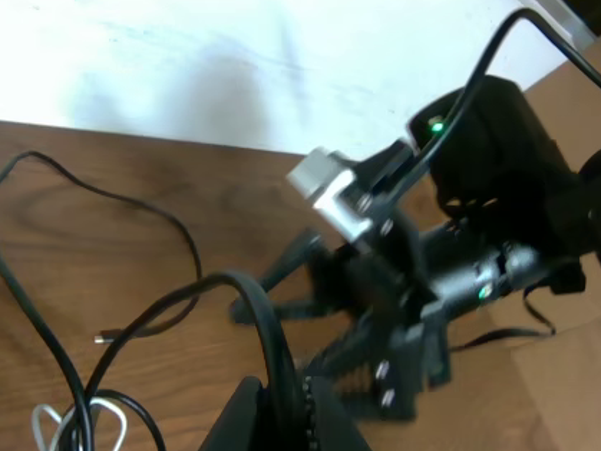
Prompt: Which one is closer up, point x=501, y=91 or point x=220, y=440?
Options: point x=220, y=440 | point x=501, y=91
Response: point x=220, y=440

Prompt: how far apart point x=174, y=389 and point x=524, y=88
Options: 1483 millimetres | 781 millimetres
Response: 781 millimetres

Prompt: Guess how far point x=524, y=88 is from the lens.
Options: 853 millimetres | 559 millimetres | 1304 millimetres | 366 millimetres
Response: 853 millimetres

